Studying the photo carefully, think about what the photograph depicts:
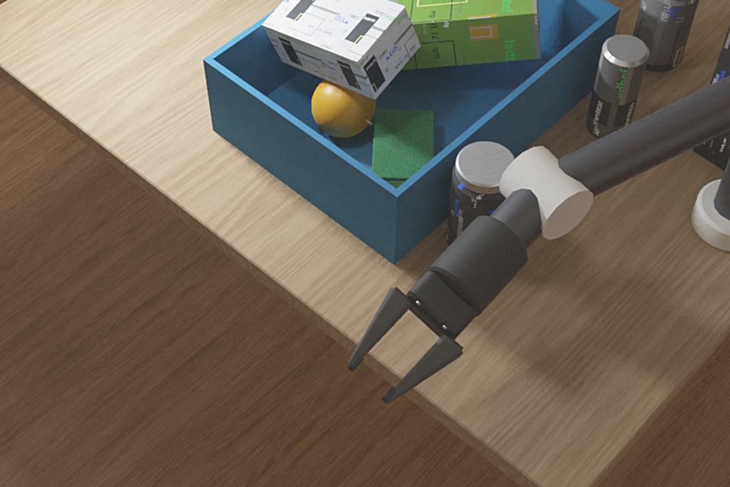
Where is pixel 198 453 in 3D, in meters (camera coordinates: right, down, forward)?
(-0.288, 0.364, 2.033)

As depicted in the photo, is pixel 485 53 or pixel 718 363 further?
pixel 718 363

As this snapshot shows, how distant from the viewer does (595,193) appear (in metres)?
1.178

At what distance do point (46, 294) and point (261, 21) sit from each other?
3.412 ft

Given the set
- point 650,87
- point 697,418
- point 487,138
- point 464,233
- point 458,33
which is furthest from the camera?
point 697,418

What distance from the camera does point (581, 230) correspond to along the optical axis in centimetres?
135.1

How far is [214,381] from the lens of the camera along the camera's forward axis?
2.121m

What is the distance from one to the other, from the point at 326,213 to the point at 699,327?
0.436 m

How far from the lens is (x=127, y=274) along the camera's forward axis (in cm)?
226.4

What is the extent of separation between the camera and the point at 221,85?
1354mm

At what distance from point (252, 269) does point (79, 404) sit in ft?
2.905

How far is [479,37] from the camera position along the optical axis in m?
1.402

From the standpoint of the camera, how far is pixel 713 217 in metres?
1.320

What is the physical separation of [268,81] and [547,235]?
0.459m

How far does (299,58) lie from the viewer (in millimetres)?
1379

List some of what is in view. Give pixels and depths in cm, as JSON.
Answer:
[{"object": "can", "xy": [617, 84], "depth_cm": 135.4}, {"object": "sponge", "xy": [401, 143], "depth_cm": 138.2}]

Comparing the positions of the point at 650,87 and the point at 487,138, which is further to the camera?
the point at 650,87

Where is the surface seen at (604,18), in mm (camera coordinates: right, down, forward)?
(285, -267, 1393)
